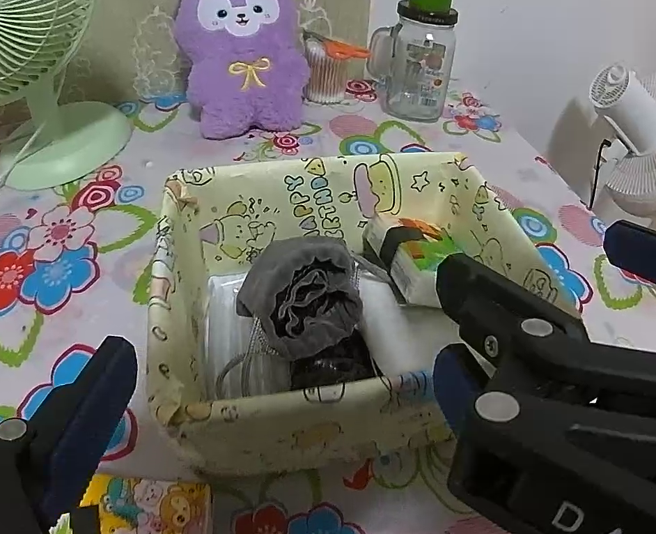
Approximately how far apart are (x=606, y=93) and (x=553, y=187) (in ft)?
1.05

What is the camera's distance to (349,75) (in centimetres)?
50.7

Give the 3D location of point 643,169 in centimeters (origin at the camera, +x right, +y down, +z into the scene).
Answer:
(57.1, -15.3, 60.0)

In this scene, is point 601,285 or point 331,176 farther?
point 601,285

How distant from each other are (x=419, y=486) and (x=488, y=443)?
189mm

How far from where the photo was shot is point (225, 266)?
0.29m

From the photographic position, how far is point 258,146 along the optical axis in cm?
43.8

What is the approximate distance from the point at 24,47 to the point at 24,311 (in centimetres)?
21.5

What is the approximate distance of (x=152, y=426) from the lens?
229 mm

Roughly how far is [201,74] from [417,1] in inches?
10.02

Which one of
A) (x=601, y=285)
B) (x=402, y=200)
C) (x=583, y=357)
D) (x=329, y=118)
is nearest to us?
(x=583, y=357)

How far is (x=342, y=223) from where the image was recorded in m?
0.28

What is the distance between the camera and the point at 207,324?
0.894 feet

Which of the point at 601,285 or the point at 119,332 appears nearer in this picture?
the point at 119,332

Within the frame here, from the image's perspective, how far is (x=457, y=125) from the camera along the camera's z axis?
1.658ft

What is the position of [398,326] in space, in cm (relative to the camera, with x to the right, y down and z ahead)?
(3.9, 3.3, 23.3)

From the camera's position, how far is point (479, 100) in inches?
22.23

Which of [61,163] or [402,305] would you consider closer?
[402,305]

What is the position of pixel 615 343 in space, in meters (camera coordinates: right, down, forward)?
(0.237, 0.067, 0.290)

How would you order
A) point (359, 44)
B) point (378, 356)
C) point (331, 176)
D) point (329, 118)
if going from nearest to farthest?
point (378, 356) < point (331, 176) < point (329, 118) < point (359, 44)

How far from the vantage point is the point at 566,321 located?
0.266 feet

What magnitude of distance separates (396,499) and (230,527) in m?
0.09

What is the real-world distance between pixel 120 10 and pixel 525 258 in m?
0.52
